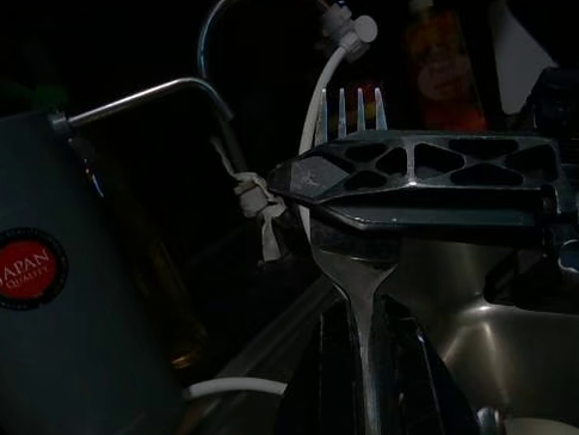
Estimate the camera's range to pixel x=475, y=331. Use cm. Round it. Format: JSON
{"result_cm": 59}
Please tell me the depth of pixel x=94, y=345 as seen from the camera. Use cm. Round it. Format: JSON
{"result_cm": 32}
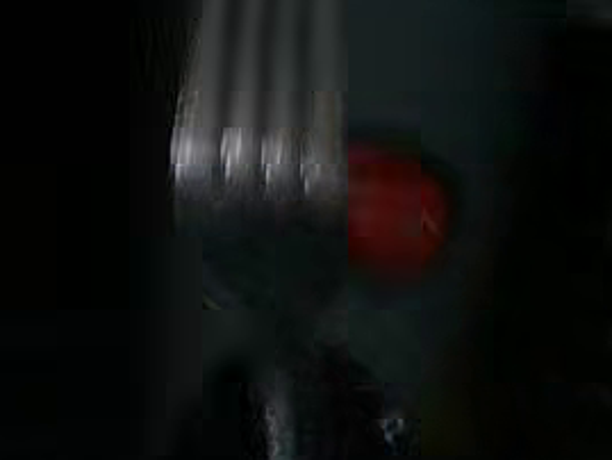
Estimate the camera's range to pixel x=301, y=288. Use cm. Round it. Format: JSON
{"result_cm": 11}
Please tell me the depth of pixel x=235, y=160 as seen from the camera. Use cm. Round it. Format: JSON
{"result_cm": 12}
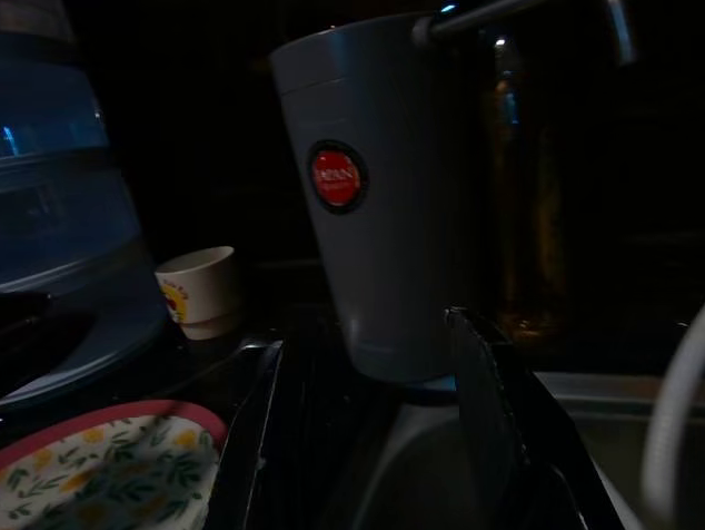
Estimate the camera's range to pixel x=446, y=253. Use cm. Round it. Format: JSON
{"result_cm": 30}
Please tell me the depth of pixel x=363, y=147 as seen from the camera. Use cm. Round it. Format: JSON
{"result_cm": 27}
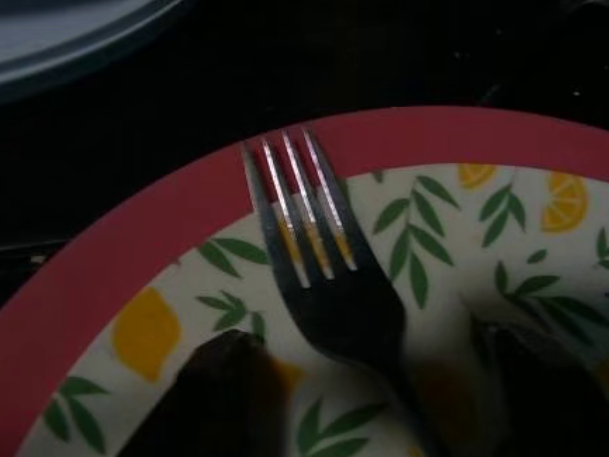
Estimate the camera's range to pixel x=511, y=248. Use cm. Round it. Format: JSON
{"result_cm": 12}
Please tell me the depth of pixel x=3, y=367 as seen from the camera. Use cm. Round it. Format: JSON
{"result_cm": 10}
